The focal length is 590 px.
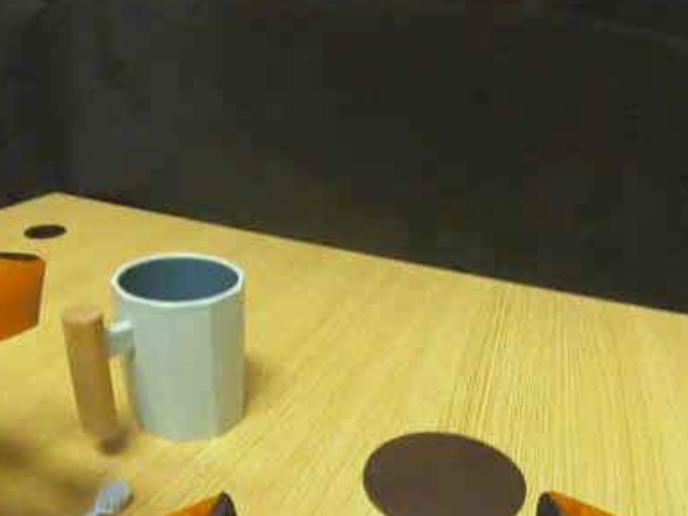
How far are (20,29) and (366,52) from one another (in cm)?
50.7

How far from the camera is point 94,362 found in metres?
0.247

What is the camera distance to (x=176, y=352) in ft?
0.903

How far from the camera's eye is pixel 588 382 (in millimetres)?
378

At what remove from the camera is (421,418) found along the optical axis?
0.336 meters

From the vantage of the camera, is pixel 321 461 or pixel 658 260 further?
pixel 658 260

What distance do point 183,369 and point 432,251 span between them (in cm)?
35.5

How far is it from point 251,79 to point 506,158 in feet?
0.924

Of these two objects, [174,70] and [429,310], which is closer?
[429,310]

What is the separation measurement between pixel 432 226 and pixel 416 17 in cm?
23.5

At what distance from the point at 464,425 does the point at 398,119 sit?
1.114 feet

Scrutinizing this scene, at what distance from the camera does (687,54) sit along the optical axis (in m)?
0.398

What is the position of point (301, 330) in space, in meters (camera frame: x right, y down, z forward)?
(-0.033, 0.063, 0.437)

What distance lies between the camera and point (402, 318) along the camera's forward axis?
0.468 m

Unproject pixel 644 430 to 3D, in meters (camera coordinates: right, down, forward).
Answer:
(0.193, 0.129, 0.321)

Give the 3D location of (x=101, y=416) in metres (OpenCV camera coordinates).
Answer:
(-0.122, 0.088, 0.257)

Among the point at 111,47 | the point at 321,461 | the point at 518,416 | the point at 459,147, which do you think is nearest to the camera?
the point at 321,461

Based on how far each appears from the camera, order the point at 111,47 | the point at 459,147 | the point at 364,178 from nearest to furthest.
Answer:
1. the point at 459,147
2. the point at 364,178
3. the point at 111,47

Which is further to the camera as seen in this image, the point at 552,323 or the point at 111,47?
the point at 111,47

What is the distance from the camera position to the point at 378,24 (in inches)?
19.77

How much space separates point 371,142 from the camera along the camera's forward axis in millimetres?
558

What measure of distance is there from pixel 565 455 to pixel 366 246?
35.7 centimetres

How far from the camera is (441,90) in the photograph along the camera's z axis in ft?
1.665
